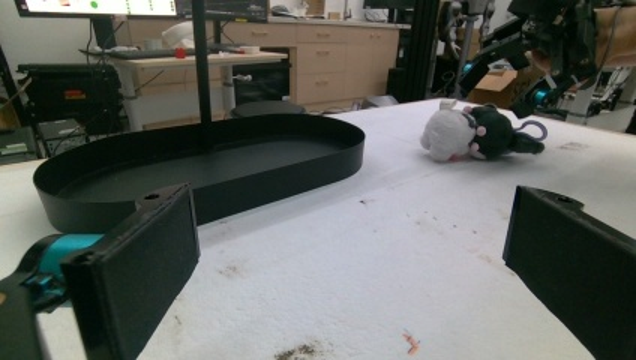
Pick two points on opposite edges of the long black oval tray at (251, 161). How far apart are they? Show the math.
True size: about 25.5 cm
Edge pixels: (40, 195), (362, 152)
Size in pixels = sqrt((362 - 40)^2 + (195 - 152)^2) = 325 px
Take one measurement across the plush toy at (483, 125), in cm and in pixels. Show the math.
True size: about 5.7 cm
Edge pixels: (483, 107), (483, 158)
Size in pixels = 158 - 107 = 51 px
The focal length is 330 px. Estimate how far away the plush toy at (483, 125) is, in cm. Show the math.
Depth = focal length * true size / size in pixels = 330 * 5.7 / 51 = 36.9 cm
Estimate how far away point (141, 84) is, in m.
2.263
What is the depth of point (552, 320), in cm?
16.8
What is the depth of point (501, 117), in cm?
35.7
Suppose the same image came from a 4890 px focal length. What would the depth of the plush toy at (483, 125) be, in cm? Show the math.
Depth = focal length * true size / size in pixels = 4890 * 5.7 / 51 = 546.5 cm
